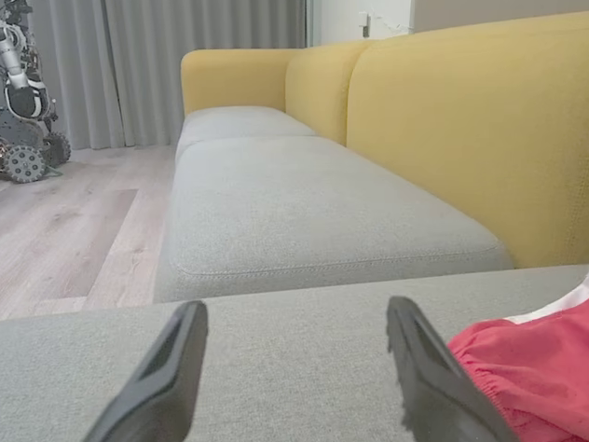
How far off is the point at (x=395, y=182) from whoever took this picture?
101.9 centimetres.
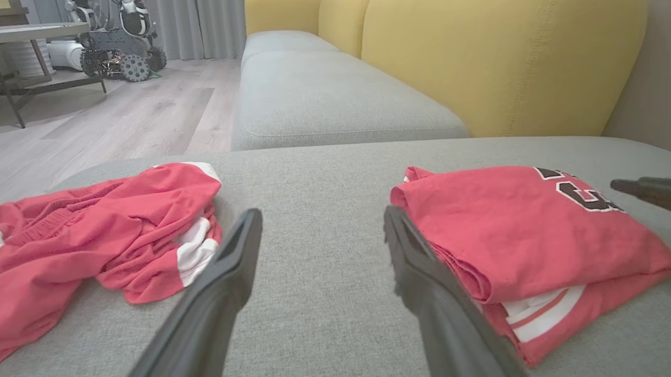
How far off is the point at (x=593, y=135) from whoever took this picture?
76.9 centimetres.
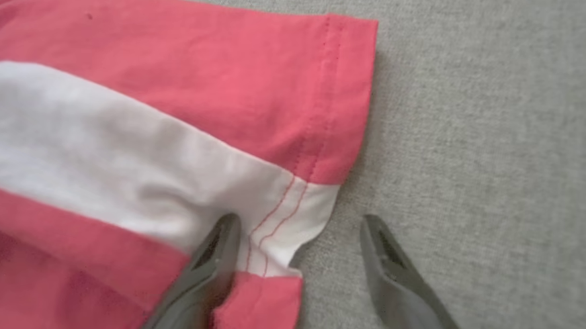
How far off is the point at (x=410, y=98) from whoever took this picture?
11.3 centimetres.
